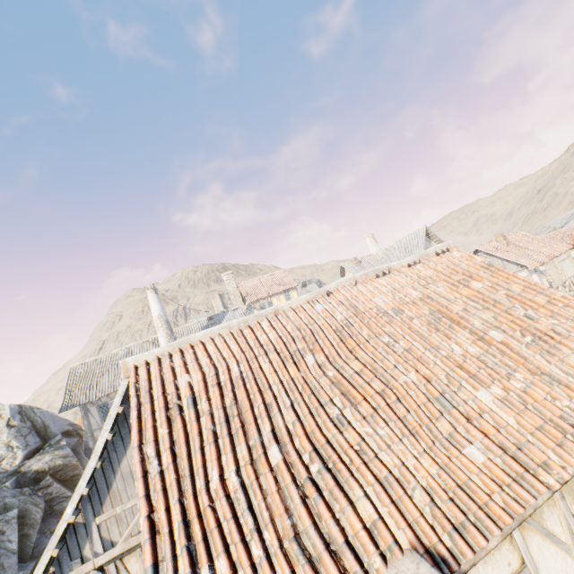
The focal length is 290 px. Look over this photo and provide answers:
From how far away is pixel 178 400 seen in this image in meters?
4.28

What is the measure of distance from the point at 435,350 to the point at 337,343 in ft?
5.10

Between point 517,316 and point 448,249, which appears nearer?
point 517,316

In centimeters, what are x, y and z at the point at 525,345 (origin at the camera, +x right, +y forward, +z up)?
(381, 460, -94)

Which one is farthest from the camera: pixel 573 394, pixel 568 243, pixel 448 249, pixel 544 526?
pixel 568 243

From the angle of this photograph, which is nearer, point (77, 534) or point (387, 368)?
point (387, 368)

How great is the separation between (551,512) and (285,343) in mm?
3762

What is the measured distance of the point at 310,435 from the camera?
12.3 ft

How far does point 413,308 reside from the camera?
5.53 metres

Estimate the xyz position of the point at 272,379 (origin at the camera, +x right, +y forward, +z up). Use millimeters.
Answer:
(-232, 4496, -1454)

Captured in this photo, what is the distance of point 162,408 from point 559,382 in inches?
224

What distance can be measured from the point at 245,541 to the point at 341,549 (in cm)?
95

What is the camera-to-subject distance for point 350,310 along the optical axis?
5605 millimetres

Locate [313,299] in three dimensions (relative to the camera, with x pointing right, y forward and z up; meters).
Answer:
(0.55, 6.00, -0.25)

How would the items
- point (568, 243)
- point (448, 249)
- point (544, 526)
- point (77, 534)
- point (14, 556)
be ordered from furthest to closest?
point (568, 243)
point (14, 556)
point (448, 249)
point (77, 534)
point (544, 526)

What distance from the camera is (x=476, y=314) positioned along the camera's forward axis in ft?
17.2

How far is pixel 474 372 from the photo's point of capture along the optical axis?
13.9 feet

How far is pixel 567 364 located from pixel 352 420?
132 inches

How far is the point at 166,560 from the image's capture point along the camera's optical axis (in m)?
2.83

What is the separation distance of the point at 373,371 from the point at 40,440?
1834cm

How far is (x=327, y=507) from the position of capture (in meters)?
3.07

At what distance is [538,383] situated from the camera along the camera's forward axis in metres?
4.01

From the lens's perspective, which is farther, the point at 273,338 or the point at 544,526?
the point at 273,338
